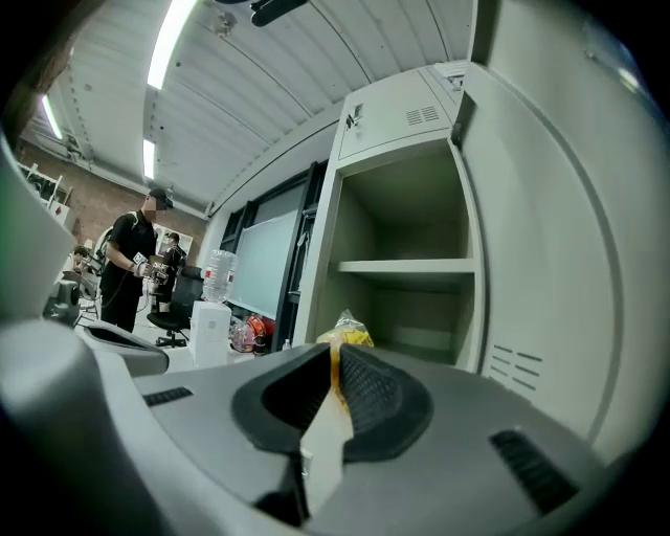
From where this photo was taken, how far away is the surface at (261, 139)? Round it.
1.6 metres
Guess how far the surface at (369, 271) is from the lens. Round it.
0.3 metres
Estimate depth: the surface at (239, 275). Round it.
2.2 metres
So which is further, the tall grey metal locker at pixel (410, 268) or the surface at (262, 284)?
the surface at (262, 284)
